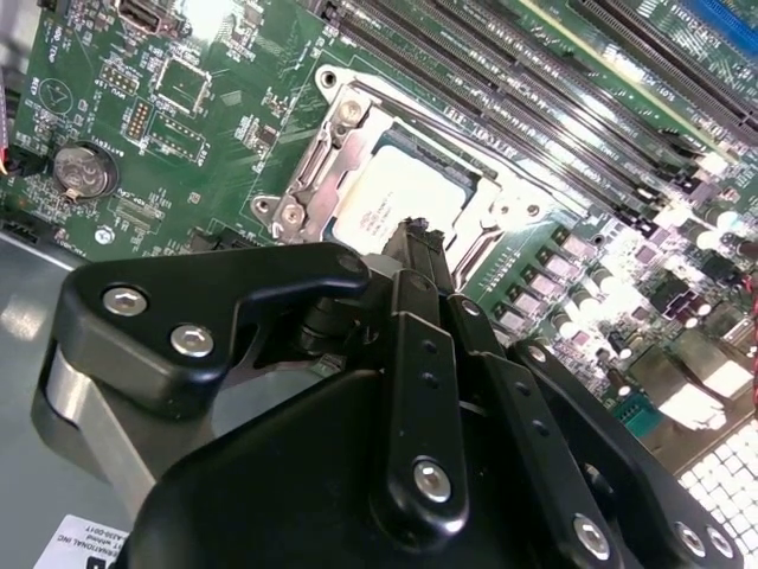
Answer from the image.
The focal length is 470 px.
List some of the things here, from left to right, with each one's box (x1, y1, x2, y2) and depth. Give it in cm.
1. green motherboard: [0, 0, 758, 431], 17.1 cm
2. black RAM slot: [341, 14, 618, 213], 15.8 cm
3. black RAM slot: [372, 0, 640, 196], 16.8 cm
4. black RAM slot: [423, 0, 660, 170], 16.5 cm
5. black RAM slot: [568, 0, 758, 146], 15.6 cm

